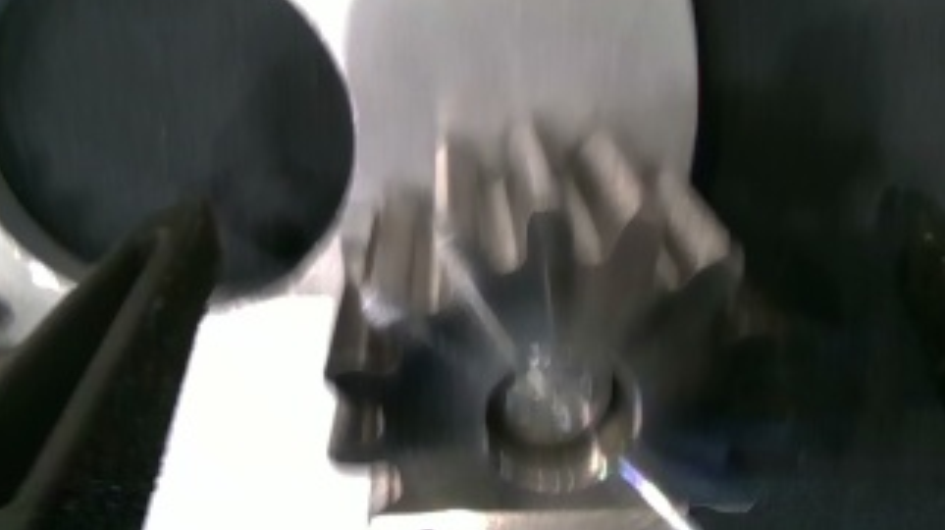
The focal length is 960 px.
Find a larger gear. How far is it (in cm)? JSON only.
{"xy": [543, 284], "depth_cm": 9.7}
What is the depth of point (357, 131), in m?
0.131
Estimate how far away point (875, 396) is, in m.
0.156
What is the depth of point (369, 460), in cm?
10.6
